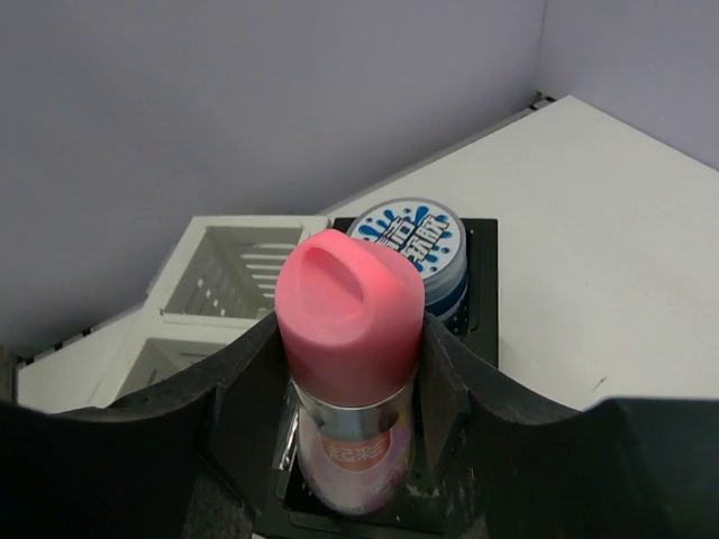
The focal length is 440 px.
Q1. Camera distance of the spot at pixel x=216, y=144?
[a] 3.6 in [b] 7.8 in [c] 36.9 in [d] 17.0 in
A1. d

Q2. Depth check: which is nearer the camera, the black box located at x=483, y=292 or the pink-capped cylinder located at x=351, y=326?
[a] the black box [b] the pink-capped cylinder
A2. b

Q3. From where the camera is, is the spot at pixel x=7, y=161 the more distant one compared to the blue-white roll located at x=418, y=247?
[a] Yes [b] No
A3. a

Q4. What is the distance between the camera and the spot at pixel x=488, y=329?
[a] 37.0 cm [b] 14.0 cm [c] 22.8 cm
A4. c

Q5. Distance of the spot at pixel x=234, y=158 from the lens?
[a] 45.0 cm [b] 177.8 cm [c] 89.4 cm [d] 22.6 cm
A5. a

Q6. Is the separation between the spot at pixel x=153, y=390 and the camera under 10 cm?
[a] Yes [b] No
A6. a

